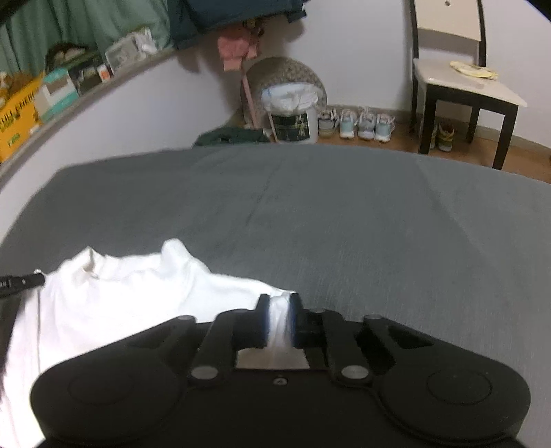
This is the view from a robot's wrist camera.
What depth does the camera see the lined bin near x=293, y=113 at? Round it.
The lined bin near x=293, y=113 sits about 100 centimeters away.
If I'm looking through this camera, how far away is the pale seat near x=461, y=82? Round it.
Its depth is about 58 centimeters.
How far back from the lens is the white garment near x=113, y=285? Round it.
18 centimeters or so.
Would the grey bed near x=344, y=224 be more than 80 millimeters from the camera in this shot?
Yes
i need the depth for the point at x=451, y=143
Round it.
The camera is 97 centimeters from the point at x=451, y=143.
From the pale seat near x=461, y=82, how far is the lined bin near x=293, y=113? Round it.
I get 70 centimeters.
